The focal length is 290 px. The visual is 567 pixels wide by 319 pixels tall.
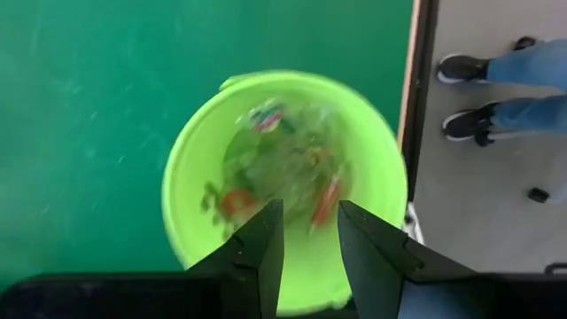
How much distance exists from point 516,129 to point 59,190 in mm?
1297

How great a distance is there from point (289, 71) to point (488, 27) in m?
1.241

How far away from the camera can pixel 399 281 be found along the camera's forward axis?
0.061 metres

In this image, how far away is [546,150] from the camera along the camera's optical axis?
3.996 feet

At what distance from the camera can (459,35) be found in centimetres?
111.3

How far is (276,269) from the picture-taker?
0.082 metres

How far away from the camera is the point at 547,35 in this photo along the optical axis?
114.3cm

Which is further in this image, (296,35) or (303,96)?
(296,35)

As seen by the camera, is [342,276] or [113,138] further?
[113,138]

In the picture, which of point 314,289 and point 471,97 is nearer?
point 314,289

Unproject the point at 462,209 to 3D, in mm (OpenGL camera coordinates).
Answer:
(754, -203, -1220)

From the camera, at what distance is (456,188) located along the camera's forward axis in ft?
3.943

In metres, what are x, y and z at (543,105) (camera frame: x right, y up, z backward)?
(0.810, 0.177, -0.893)

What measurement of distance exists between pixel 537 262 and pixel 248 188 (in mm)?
1638

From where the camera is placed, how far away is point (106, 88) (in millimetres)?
263

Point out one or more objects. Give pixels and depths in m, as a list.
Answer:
- light green bucket (191, 177): 0.194 m

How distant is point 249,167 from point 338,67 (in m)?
0.130

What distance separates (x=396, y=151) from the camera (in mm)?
176
